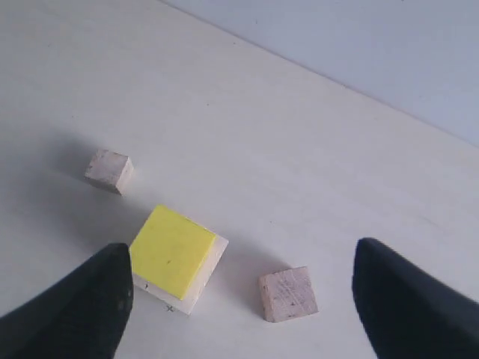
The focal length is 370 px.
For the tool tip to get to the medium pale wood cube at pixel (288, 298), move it 0.05 meters right, 0.20 meters down and 0.22 meters forward.
